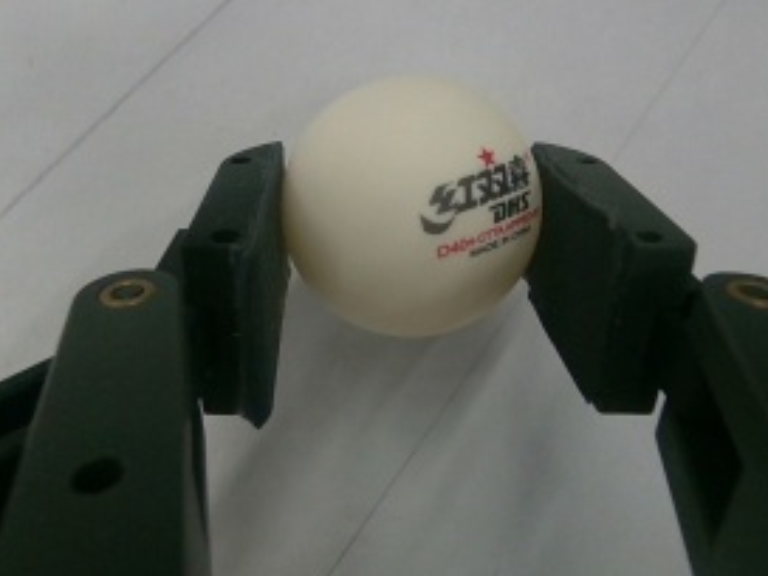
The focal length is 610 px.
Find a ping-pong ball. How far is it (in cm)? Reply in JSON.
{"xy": [410, 176], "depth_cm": 9.2}
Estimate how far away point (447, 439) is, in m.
0.112
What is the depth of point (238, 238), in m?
0.083
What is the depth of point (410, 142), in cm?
9.3
